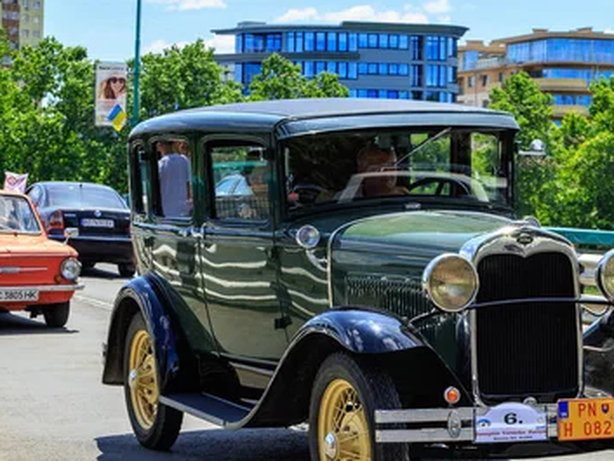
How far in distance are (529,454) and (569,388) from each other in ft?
1.37

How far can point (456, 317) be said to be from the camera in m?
6.87

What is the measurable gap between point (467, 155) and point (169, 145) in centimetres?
201

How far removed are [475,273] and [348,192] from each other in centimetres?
156

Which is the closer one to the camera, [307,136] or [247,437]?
[307,136]

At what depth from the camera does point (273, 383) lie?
752cm

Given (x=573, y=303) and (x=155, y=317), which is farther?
(x=155, y=317)

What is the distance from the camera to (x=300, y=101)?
873 centimetres

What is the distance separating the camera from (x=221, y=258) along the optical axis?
8.73 m

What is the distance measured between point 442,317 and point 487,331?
233 millimetres

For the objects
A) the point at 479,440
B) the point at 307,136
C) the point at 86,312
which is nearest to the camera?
the point at 479,440

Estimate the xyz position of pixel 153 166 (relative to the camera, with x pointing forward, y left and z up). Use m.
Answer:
(9.78, 0.94, 0.40)

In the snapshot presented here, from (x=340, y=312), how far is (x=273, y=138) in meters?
1.47

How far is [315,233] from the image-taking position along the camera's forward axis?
25.6 ft

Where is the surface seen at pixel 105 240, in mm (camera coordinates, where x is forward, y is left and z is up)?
(26661, 3380, -175)

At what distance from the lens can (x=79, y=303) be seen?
68.7ft

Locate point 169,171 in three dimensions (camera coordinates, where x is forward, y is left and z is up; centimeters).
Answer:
(946, 82, 35)

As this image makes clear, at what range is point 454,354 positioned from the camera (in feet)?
22.6

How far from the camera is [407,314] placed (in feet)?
23.5

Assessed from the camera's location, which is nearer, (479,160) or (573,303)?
(573,303)

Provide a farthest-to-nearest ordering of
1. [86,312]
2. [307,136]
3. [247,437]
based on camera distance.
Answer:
[86,312], [247,437], [307,136]

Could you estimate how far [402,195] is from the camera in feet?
26.7

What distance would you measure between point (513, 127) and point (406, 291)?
174 cm
